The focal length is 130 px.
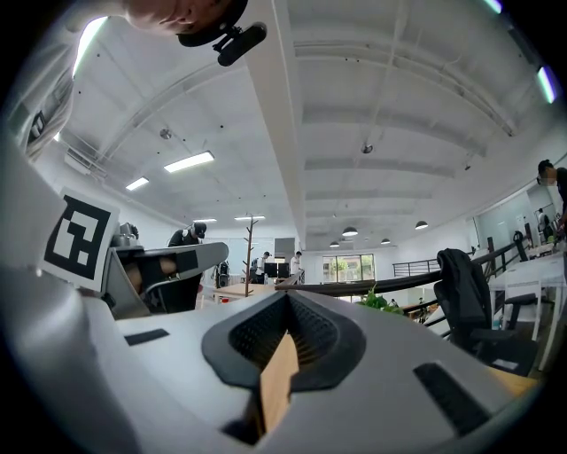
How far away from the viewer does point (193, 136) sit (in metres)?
2.221

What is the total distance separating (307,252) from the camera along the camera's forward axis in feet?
21.829

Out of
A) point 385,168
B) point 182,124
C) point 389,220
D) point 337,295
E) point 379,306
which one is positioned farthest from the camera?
point 389,220

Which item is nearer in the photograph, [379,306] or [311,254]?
[379,306]

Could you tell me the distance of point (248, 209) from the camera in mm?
5754

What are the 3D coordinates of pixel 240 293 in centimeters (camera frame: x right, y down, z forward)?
(-60.1, 86.5, 157.7)

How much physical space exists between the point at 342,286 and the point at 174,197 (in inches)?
254.97

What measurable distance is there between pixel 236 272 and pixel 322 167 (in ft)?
16.238

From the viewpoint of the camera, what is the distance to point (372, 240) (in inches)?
246.04

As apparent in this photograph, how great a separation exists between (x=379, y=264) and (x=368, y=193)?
3837mm

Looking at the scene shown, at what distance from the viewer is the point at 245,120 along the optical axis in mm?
2056

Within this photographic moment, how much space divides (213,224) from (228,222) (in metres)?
0.786

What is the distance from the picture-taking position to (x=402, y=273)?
5174 mm

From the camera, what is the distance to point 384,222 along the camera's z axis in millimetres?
5671

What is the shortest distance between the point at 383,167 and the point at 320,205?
96.47 inches

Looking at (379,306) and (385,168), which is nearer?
(379,306)

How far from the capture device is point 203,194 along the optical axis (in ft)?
14.961

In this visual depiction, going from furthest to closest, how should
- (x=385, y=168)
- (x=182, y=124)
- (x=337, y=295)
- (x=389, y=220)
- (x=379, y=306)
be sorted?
(x=389, y=220), (x=385, y=168), (x=182, y=124), (x=337, y=295), (x=379, y=306)

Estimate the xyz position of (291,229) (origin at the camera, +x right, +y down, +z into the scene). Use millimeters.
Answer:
(206, 127, 5615)

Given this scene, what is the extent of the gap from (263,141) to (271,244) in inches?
152.18

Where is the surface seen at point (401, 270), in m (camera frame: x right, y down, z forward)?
(5.653, 2.160, 5.243)

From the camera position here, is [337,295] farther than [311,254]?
No

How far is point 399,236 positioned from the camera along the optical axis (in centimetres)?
562.3
